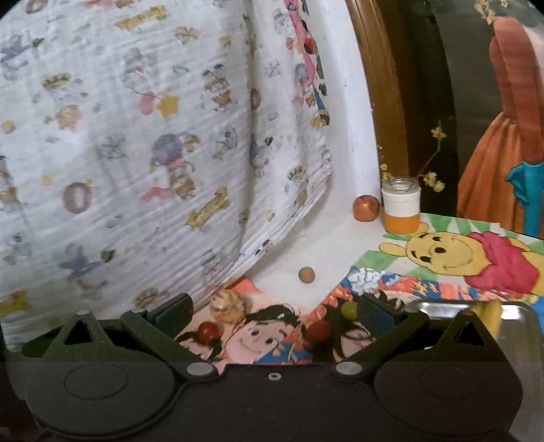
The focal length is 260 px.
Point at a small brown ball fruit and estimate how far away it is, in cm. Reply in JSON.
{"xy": [365, 206], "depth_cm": 54.9}
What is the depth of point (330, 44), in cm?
47.4
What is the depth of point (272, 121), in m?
0.390
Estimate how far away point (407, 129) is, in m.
0.484
